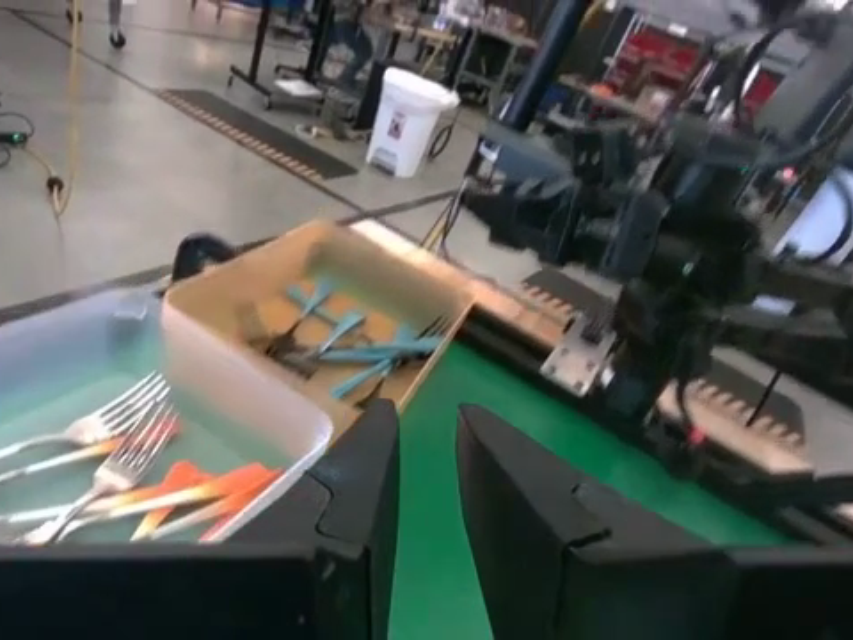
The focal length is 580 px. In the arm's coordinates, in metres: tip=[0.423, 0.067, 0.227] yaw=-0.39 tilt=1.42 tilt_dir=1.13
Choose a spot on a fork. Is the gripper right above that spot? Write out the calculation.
Fork: pixel (125, 468)
Going straight down, the gripper lands: below the image
Offset right in the image ~ -0.097 m
Offset up in the image ~ 0.178 m
Image right, in the arm's axes = (cos(yaw), sin(yaw)) = (cos(-0.39), sin(-0.39)) = (0.925, -0.380)
Image up, in the arm's axes = (-sin(yaw), cos(yaw)) = (0.380, 0.925)
Move = offset right * image right + offset up * image up = -0.097 * (0.925, -0.380) + 0.178 * (0.380, 0.925) = (-0.022, 0.202) m
Target = tip + move = (0.423, 0.067) + (-0.022, 0.202) = (0.401, 0.269) m
Length of the move = sqrt((-0.022)**2 + 0.202**2) = 0.203 m
Lined up (within 0.02 m)? 0.203 >= 0.02, so no
